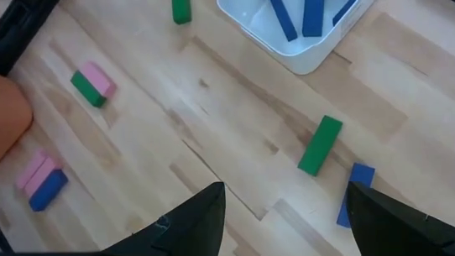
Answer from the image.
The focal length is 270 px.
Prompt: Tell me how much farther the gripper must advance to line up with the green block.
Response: 21.9 cm.

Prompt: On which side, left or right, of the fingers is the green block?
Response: Right.

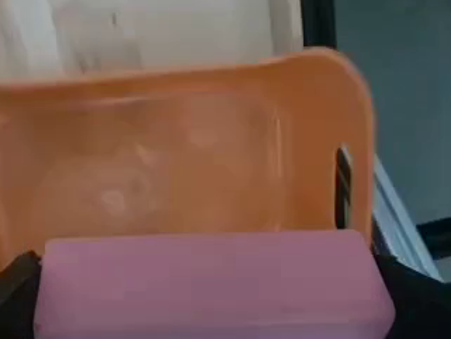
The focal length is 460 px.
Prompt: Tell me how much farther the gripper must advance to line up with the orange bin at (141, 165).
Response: 16.2 cm.

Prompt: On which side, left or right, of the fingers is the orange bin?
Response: Left.

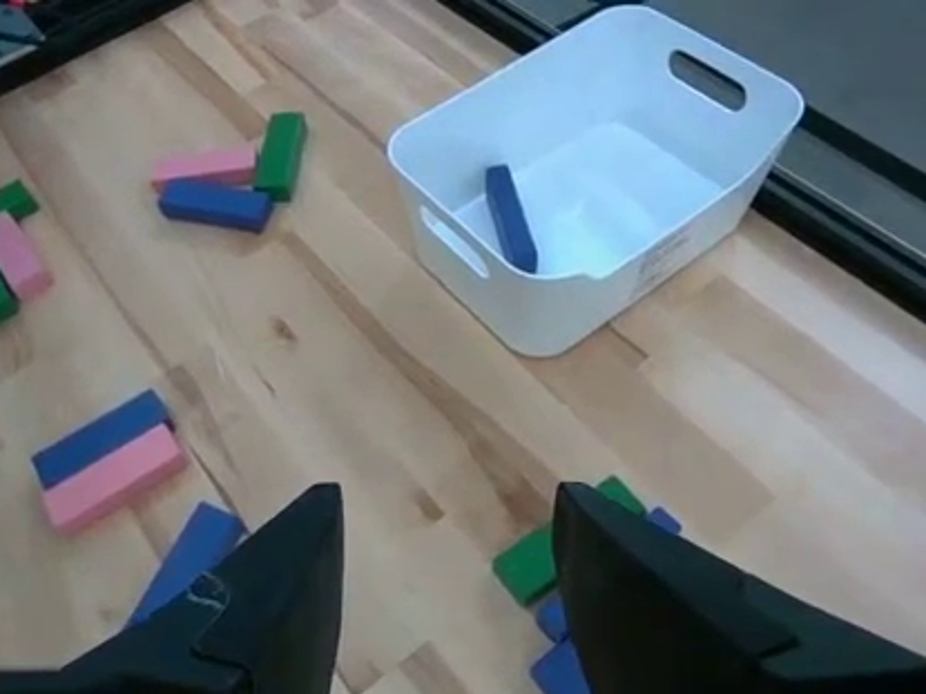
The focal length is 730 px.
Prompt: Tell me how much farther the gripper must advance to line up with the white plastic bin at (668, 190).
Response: 37.8 cm.

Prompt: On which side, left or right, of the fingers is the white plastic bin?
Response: Right.

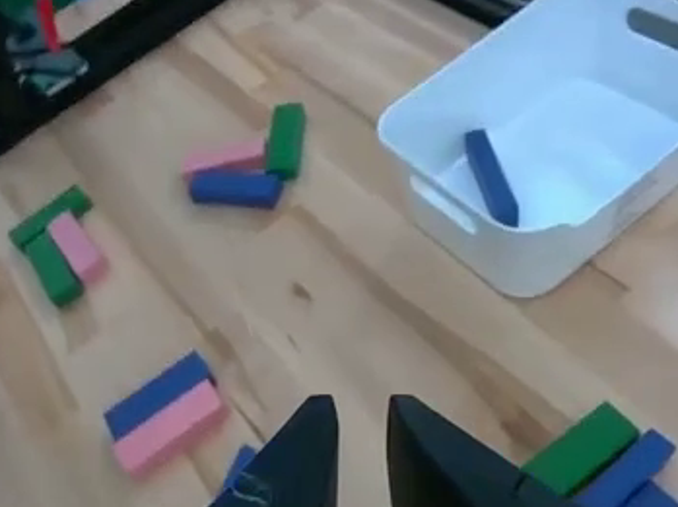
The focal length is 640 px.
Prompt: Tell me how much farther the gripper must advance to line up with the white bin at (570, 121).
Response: 38.2 cm.

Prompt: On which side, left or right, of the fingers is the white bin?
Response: Right.

